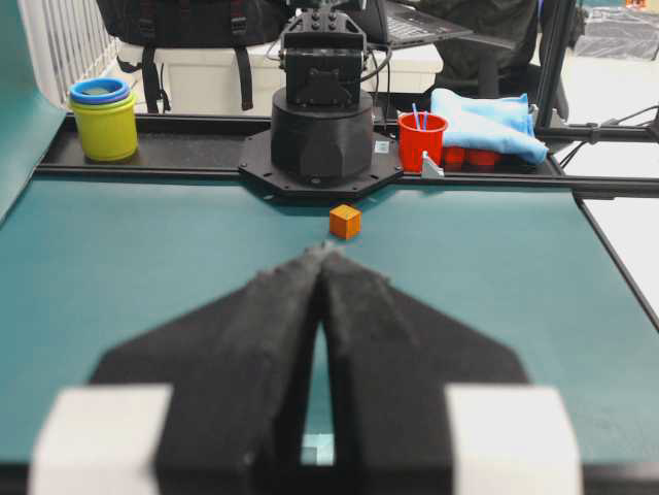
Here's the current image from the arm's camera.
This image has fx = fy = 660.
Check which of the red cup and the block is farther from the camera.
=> The red cup
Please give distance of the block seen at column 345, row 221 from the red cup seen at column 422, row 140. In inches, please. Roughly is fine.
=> 7 inches
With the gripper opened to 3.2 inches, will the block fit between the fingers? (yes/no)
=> Yes
